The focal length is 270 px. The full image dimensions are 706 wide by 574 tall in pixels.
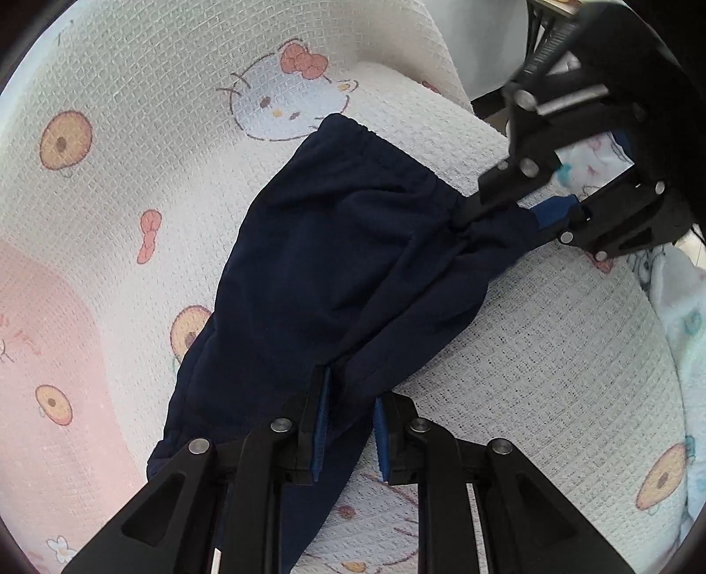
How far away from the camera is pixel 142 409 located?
173mm

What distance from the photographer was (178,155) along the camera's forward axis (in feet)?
0.587

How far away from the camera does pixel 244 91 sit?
0.164 meters

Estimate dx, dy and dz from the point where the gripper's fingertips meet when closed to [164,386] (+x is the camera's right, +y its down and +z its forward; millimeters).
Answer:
(-144, 33, 37)

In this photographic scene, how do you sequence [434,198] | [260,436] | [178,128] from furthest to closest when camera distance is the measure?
[178,128]
[434,198]
[260,436]

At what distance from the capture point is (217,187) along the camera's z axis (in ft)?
0.616

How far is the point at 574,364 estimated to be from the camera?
3.92 inches

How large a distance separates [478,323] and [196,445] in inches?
4.87

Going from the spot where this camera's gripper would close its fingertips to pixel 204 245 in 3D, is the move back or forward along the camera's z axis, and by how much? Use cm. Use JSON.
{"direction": "forward", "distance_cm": 5.0}

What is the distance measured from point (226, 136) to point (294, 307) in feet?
0.579

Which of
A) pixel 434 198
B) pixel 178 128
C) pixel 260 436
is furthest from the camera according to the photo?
pixel 178 128

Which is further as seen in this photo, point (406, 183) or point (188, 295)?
point (188, 295)

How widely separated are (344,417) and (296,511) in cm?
6.8

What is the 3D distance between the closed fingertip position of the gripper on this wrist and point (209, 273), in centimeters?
12.0

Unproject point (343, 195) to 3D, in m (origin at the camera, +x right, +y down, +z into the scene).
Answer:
(-0.004, -0.048, 0.122)

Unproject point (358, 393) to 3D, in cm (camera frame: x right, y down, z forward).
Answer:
(0.3, 3.7, 10.2)

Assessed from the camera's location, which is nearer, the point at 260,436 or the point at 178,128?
the point at 260,436

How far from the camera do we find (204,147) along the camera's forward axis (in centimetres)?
18.4

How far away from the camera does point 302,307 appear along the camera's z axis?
12.0 cm

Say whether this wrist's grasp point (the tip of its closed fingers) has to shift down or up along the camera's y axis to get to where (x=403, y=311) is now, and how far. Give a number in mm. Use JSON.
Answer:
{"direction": "up", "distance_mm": 30}

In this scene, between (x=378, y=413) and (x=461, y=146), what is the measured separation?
0.152 meters

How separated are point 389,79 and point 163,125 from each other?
190 millimetres

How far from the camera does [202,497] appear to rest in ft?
0.150

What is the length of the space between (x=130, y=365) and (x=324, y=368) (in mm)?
212

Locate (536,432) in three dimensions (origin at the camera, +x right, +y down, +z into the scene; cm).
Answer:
(9.0, 6.5, 9.9)

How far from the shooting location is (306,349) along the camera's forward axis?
0.119 meters

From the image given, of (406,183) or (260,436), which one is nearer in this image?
(260,436)
